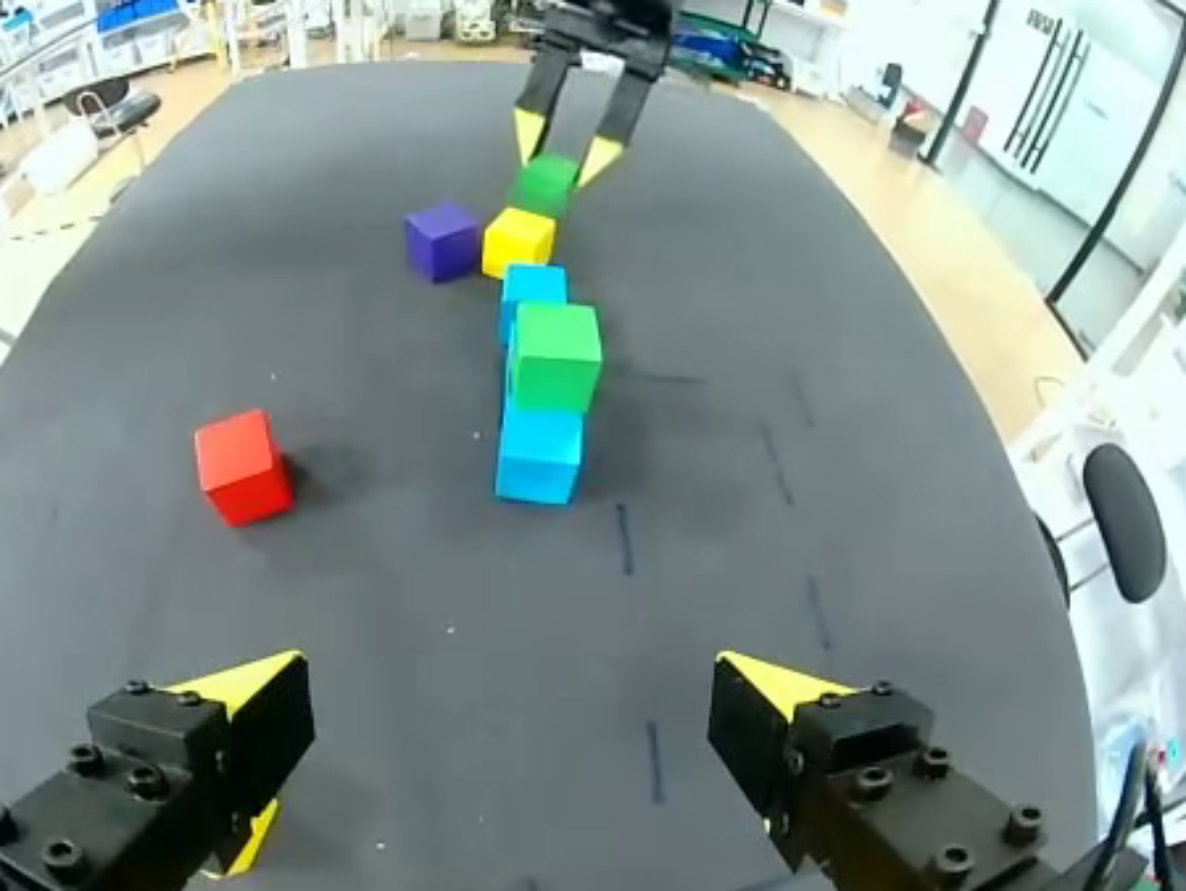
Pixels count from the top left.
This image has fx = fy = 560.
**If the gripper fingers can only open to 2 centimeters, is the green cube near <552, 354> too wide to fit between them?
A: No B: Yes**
B: Yes

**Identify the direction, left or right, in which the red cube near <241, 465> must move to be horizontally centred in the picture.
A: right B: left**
A: right

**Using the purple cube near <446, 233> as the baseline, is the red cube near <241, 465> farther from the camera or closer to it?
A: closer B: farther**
A: closer

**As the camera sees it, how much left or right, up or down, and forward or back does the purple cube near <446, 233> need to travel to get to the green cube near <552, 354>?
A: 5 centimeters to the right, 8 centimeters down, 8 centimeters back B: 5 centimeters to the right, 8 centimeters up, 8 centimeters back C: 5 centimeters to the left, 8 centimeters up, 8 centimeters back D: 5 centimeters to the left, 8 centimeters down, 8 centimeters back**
A: 5 centimeters to the right, 8 centimeters down, 8 centimeters back

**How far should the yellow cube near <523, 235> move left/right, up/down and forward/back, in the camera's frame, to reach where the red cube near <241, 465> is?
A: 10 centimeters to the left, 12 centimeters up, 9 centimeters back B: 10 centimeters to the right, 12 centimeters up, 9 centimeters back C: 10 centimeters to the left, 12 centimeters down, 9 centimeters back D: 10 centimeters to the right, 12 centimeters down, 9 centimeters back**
C: 10 centimeters to the left, 12 centimeters down, 9 centimeters back

